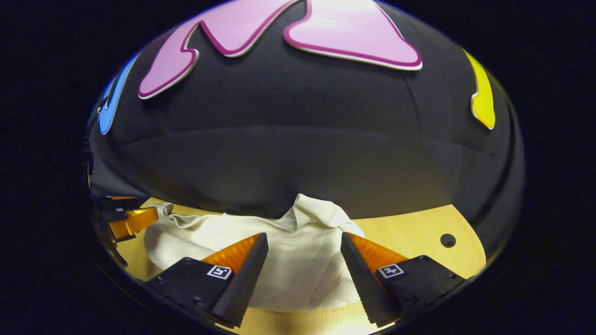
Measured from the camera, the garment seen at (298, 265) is 0.200 m away.
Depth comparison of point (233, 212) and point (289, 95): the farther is point (233, 212).
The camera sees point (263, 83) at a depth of 0.122 m.
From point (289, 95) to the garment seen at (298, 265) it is 0.269 m.
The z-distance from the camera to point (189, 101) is 0.125 m.
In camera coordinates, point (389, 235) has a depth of 0.255 m.
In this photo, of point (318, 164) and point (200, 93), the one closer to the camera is point (200, 93).
